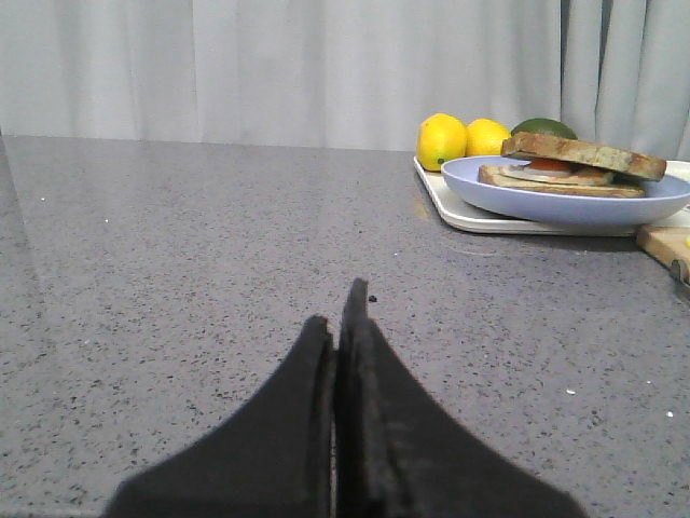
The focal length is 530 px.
Taking depth into account, what's the distance between the surface at (x=576, y=164) and the surface at (x=532, y=26)?
A) 0.171 meters
B) 0.310 meters

B

From where the camera stands, is the surface at (x=152, y=341) or the surface at (x=532, y=26) closer?
A) the surface at (x=532, y=26)
B) the surface at (x=152, y=341)

B

distance camera the surface at (x=208, y=253)
A) 1.493 meters
B) 0.212 meters
C) 0.407 meters
D) 0.780 meters

C

Which one is deeper in the image, the surface at (x=24, y=118) or the surface at (x=567, y=172)?
A) the surface at (x=24, y=118)
B) the surface at (x=567, y=172)

A

